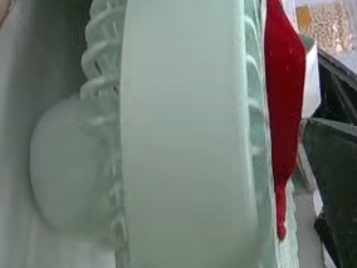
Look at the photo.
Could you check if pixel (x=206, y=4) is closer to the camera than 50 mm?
nope
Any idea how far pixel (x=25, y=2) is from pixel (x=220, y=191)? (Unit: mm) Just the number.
110
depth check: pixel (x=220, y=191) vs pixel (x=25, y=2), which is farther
pixel (x=25, y=2)
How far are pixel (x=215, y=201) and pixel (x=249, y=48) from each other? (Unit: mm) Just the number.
28
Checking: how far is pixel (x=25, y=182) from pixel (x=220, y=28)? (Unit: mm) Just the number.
90
